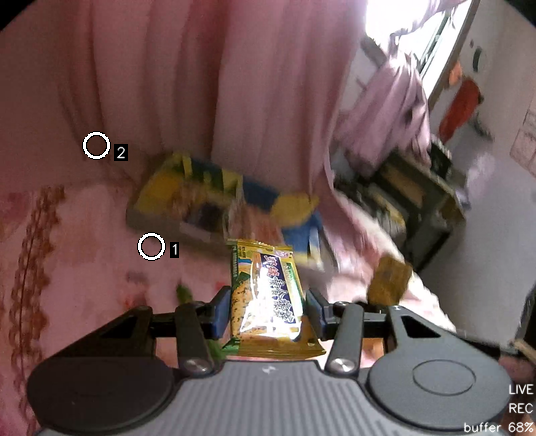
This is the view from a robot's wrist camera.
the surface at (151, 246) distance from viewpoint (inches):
13
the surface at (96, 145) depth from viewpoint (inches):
15
